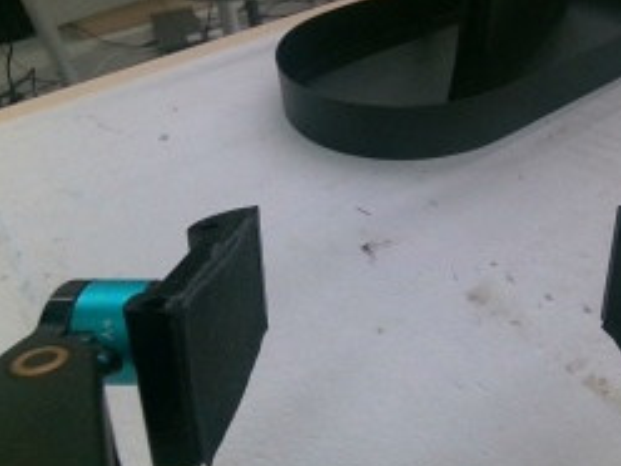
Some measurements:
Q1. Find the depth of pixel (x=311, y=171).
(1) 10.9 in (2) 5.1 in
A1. (1)

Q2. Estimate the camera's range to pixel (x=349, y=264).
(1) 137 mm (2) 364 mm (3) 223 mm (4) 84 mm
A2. (3)

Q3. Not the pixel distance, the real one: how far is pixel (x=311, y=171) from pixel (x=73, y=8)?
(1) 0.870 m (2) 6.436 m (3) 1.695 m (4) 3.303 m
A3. (3)

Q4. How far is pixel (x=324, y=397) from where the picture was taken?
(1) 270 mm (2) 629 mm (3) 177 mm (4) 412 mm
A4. (3)

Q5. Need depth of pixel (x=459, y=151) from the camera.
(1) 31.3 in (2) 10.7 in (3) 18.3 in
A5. (2)

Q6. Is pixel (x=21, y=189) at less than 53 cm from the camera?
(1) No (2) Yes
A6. (2)

